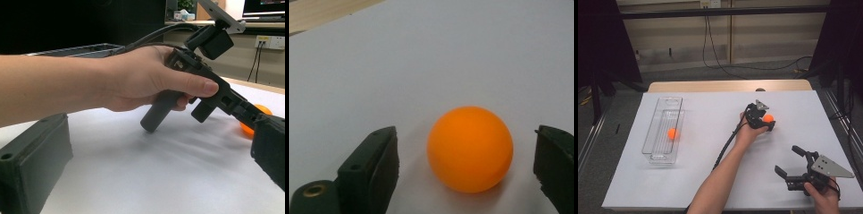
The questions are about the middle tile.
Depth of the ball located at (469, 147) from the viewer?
~9.3 centimeters.
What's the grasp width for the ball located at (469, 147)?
~3.7 centimeters.
